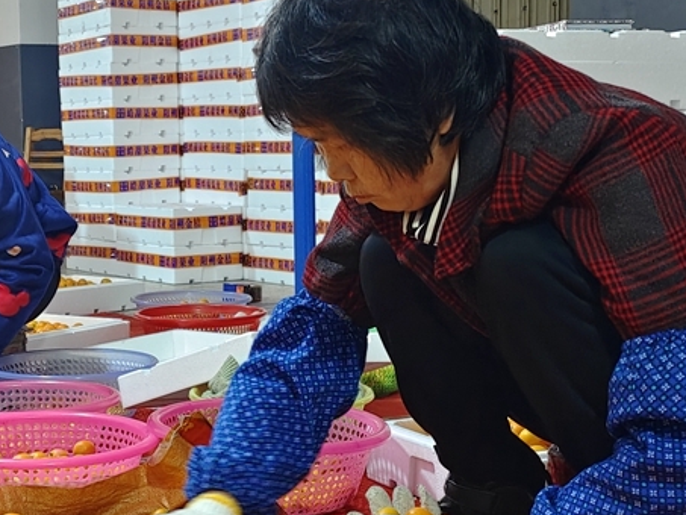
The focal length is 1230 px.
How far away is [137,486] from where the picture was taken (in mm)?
2180

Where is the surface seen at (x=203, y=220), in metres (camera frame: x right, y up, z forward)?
(-0.76, 0.20, 6.69)

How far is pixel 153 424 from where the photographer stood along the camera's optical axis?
2531mm

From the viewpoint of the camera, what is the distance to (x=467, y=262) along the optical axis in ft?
5.31

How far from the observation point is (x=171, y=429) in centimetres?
228

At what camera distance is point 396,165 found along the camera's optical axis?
1498 mm

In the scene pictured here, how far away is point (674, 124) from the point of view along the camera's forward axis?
5.21 ft

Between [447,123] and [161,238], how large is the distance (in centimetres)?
538

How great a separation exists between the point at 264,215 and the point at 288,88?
16.6 ft

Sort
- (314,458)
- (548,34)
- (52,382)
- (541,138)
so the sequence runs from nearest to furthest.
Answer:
1. (541,138)
2. (314,458)
3. (52,382)
4. (548,34)

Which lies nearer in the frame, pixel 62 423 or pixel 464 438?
pixel 464 438

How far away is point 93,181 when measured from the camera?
7322 millimetres

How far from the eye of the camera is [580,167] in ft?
5.05

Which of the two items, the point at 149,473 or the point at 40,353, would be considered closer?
the point at 149,473

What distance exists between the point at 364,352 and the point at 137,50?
5.34m

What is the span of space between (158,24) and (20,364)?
4.04 m

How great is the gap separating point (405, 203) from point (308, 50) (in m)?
0.26

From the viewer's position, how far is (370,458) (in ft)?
8.74

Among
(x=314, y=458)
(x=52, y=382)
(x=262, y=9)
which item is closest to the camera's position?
(x=314, y=458)

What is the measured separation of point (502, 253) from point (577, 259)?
0.30 ft

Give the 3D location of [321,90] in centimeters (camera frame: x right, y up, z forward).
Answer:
(-3, 19, 144)

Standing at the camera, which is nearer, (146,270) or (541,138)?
(541,138)

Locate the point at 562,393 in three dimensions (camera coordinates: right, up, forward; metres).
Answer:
(0.28, -0.18, 1.63)
